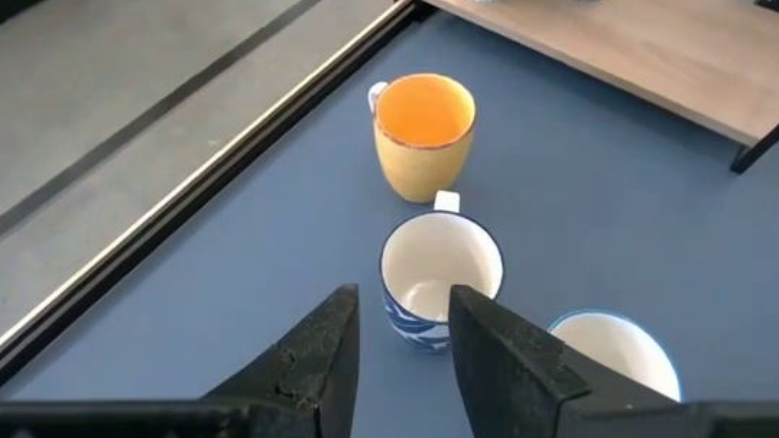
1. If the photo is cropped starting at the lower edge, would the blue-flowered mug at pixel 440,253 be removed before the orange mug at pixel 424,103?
yes
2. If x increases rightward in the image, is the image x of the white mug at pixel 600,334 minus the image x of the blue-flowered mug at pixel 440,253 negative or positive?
positive
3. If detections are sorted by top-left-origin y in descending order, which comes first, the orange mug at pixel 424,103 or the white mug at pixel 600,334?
the white mug
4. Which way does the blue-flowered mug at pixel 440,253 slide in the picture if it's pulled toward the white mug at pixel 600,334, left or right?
right
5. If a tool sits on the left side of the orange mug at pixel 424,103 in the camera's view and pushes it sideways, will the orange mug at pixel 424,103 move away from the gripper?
yes
